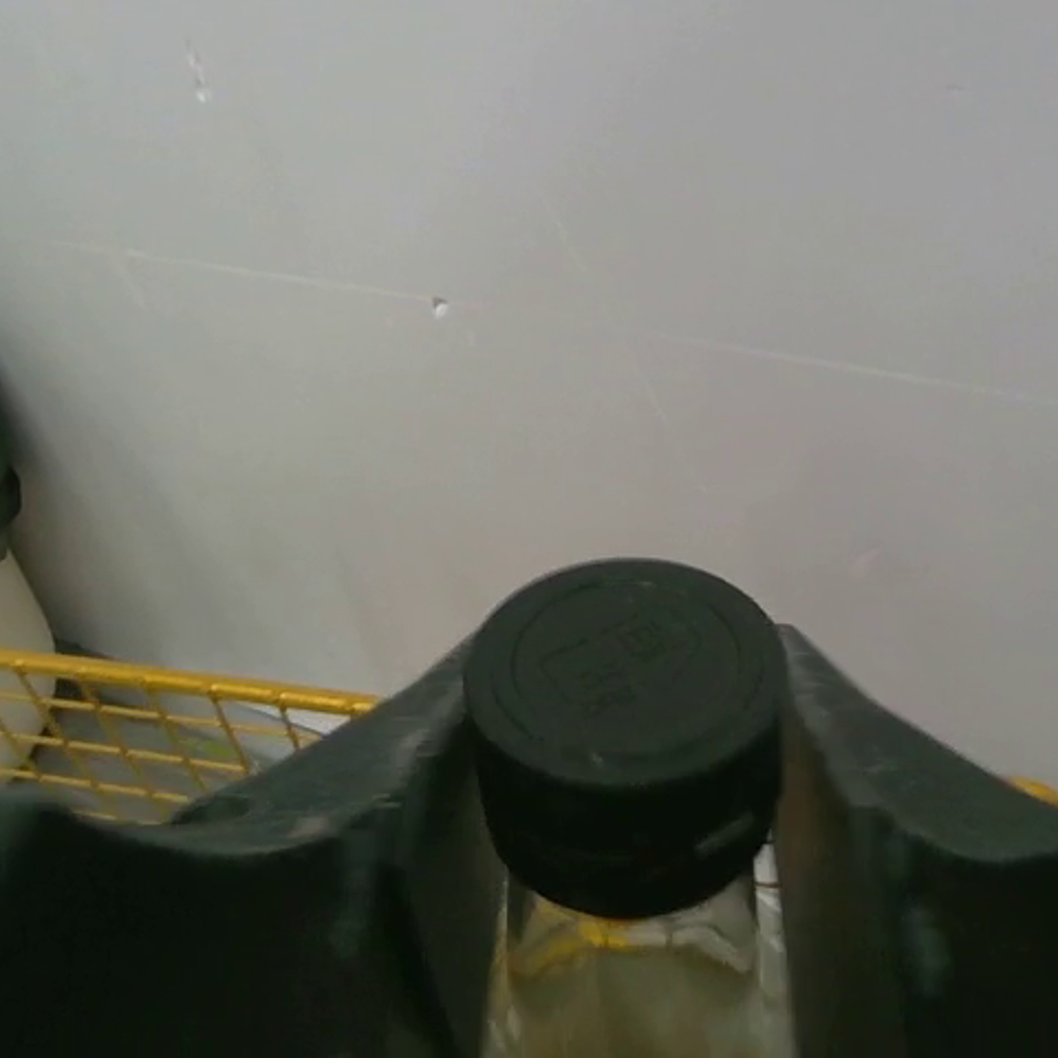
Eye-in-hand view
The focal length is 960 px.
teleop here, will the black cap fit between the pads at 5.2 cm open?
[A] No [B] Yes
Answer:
[B]
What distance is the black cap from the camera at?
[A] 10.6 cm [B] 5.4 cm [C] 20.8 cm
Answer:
[A]
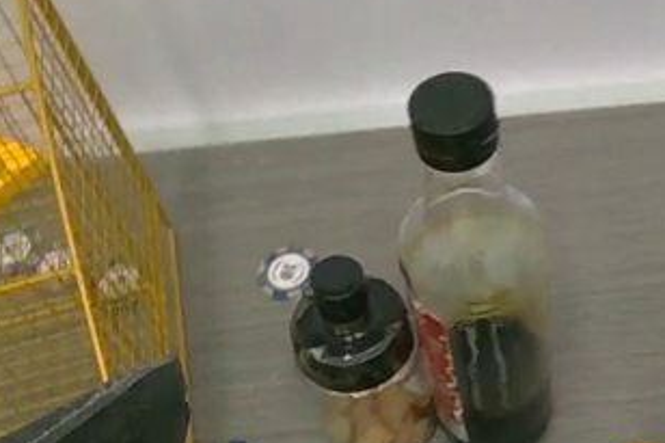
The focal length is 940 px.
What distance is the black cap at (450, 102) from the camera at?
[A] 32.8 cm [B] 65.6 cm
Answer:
[A]
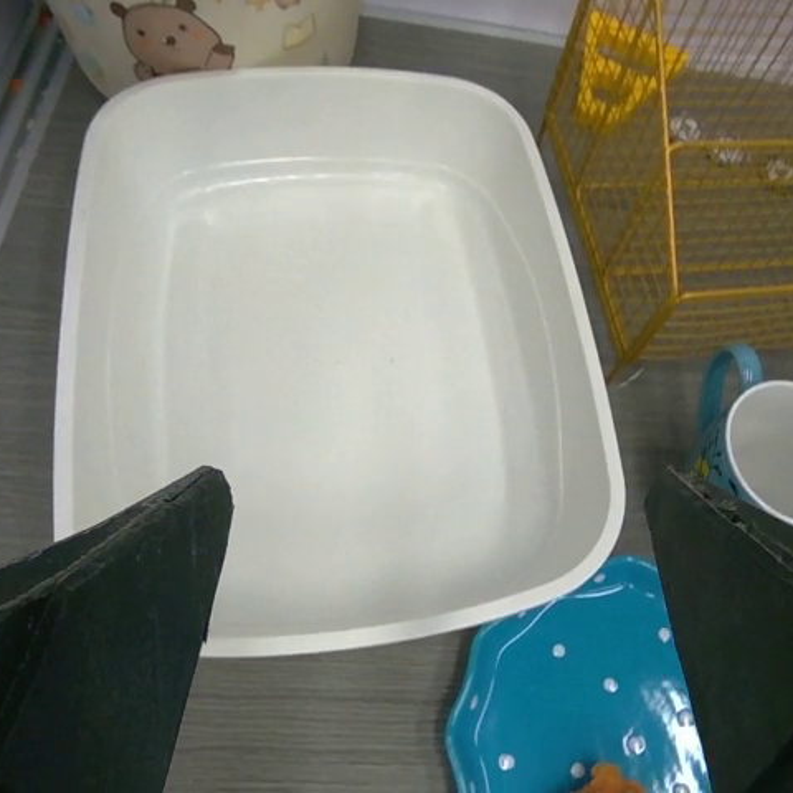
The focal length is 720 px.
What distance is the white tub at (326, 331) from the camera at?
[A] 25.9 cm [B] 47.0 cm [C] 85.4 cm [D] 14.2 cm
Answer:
[B]
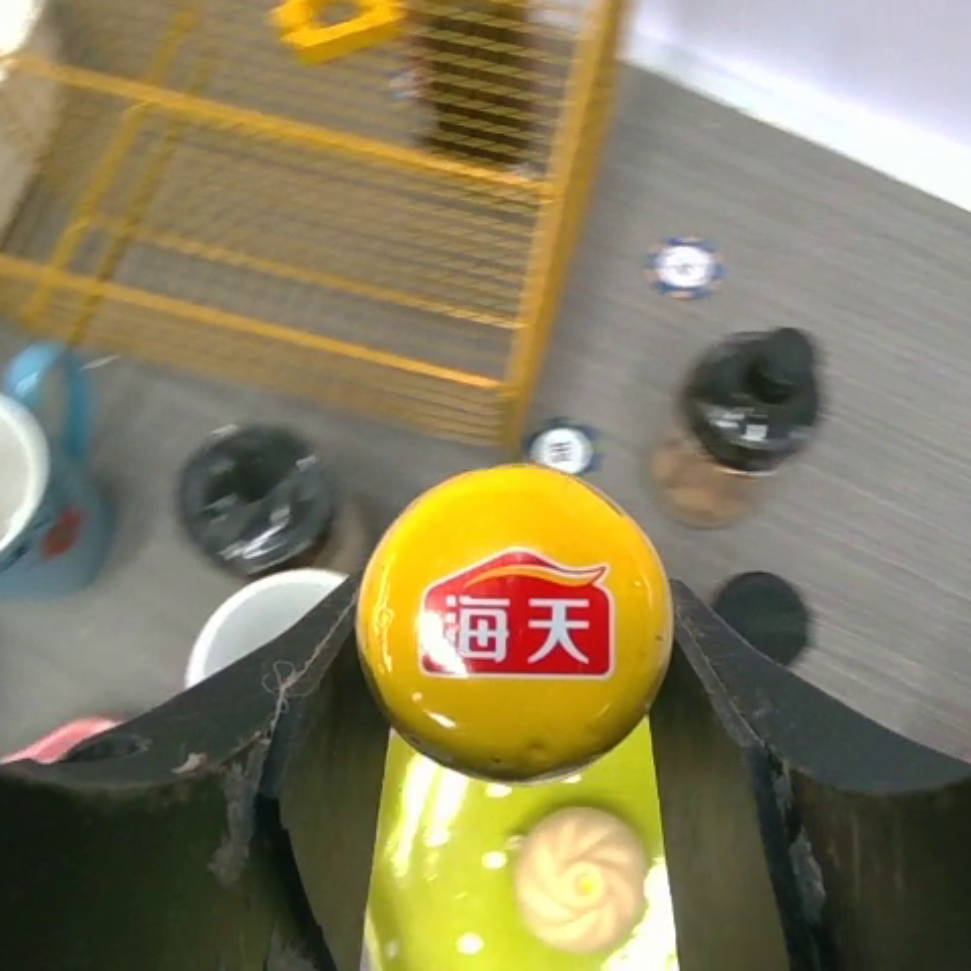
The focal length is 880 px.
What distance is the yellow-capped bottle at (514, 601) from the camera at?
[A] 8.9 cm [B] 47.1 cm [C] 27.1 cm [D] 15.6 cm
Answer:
[A]
